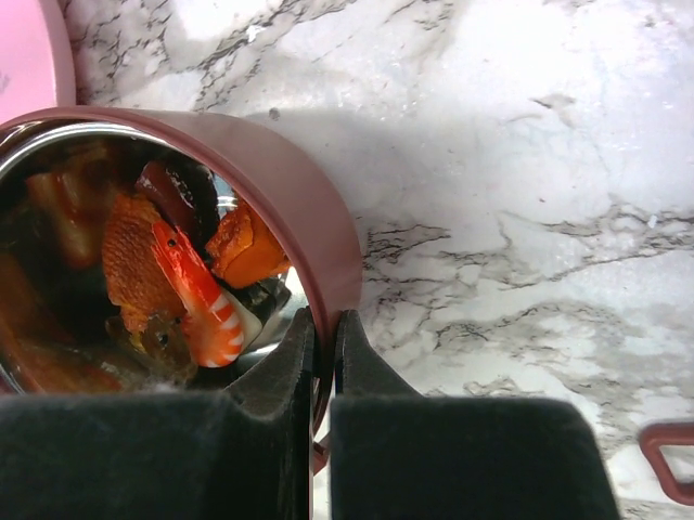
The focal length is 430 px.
* **the surface at <323, 223> z-depth:** 15.5 centimeters
* **the surface at <630, 478> ↔ the surface at <413, 249> distance:** 15.0 centimeters
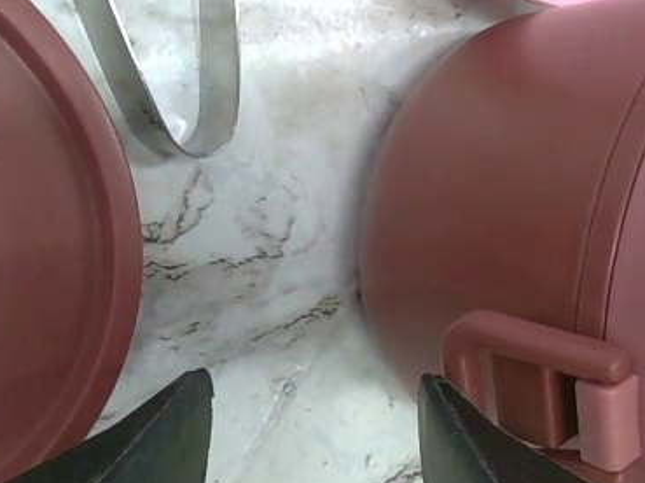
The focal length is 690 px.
* **the surface at <114, 356> z-depth:** 16.2 centimeters
* **the surface at <217, 27> ↔ the surface at <411, 172> distance:** 6.4 centimeters
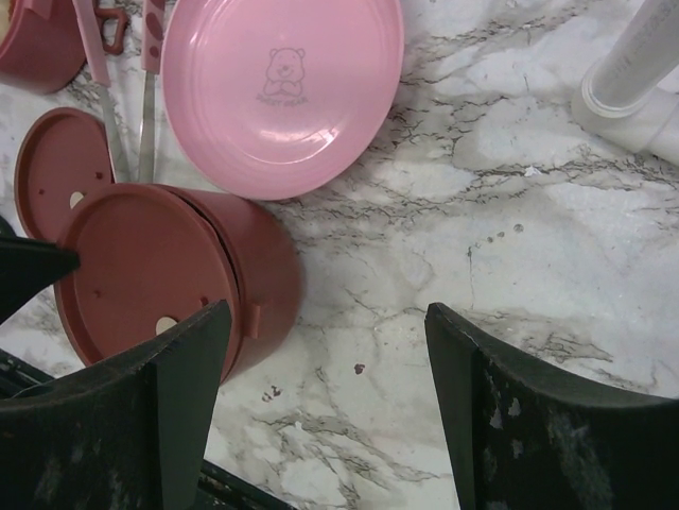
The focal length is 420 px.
* **the surface at <248, 304> z-depth:** 24.3 centimeters
* **the surface at <527, 152> ↔ the surface at <248, 259> distance:** 19.2 centimeters
